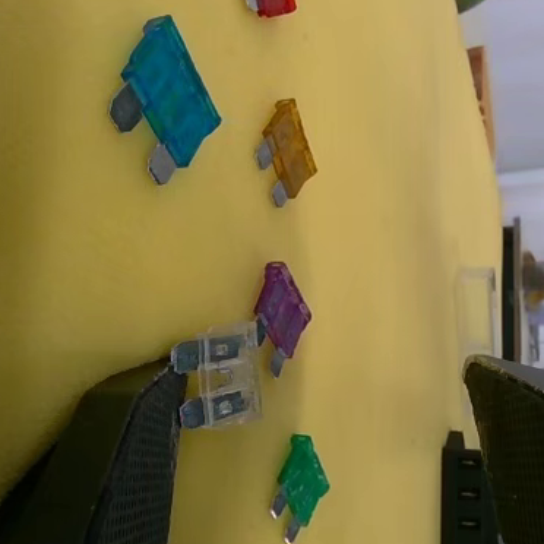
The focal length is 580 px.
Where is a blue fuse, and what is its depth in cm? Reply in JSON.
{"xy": [164, 91], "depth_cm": 9.1}
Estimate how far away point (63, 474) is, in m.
0.060
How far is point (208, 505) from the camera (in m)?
0.104
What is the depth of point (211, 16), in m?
0.112
